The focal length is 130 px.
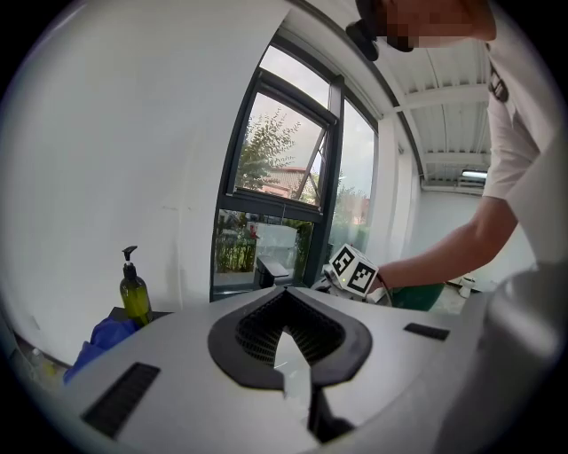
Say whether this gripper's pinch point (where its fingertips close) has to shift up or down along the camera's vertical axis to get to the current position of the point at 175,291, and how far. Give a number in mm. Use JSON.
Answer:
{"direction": "down", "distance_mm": 158}

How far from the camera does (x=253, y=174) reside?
739 millimetres

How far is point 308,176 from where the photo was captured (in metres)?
0.952

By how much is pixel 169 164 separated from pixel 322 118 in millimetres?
1086

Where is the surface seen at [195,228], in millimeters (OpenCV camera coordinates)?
(-255, 12, 346)

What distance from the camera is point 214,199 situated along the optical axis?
14.31 inches

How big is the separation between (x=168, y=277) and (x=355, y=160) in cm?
180.6

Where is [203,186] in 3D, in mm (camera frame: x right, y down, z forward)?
(-229, -107, 342)

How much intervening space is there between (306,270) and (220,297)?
26.90 inches

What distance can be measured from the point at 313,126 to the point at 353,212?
102.3cm

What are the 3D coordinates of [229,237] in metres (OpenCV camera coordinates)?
(-0.334, 0.080, 0.784)

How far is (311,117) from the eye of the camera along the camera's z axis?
0.871 m

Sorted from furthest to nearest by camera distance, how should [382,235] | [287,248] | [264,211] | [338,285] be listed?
1. [382,235]
2. [287,248]
3. [264,211]
4. [338,285]

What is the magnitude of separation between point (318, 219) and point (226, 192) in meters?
0.651

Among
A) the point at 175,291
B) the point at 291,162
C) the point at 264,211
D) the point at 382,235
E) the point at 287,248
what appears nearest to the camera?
the point at 175,291

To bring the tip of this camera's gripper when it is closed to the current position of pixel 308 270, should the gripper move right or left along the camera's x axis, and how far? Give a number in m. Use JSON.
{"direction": "right", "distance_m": 0.193}

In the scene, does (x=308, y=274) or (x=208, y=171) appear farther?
(x=308, y=274)

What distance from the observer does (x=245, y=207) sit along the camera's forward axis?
0.688 meters

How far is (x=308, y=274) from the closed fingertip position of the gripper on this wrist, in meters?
1.037

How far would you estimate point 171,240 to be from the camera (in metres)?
0.314

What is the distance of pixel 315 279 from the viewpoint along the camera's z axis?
1014 millimetres

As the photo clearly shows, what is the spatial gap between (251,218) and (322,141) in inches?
33.19

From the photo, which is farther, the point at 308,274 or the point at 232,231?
the point at 308,274

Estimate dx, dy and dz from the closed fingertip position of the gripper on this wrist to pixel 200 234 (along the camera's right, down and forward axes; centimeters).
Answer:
(-25.4, -2.3, 24.5)

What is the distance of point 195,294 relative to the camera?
1.187 ft

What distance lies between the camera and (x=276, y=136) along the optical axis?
0.779 m

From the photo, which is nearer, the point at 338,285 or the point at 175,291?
the point at 338,285
